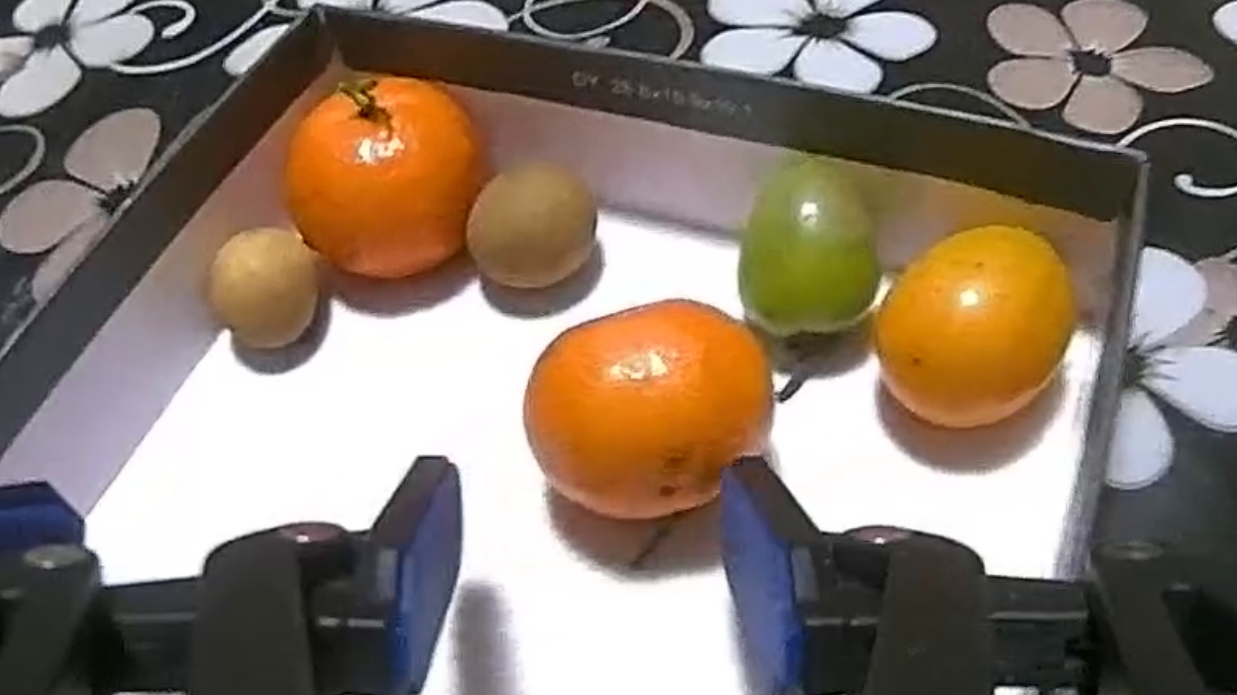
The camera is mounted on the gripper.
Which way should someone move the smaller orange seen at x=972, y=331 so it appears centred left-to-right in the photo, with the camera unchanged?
left
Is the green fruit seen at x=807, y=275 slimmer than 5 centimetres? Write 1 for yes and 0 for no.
1
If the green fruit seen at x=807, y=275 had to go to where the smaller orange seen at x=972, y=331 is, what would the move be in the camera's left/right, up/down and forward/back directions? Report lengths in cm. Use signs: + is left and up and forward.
-2.4, -0.8, -2.1
